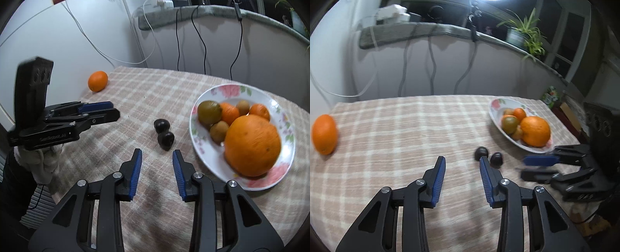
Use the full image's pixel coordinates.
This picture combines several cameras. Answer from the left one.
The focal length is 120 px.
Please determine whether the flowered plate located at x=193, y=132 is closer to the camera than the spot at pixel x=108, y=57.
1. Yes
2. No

1.

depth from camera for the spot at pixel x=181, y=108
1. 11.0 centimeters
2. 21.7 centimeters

2.

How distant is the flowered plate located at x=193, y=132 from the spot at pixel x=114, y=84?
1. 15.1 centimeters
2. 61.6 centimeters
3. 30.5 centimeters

3.

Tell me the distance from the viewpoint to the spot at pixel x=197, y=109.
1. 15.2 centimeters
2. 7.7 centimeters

1.

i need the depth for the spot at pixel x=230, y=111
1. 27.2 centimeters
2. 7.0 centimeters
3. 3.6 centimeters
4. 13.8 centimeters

4.

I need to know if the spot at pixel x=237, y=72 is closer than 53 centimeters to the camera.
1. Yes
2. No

1.

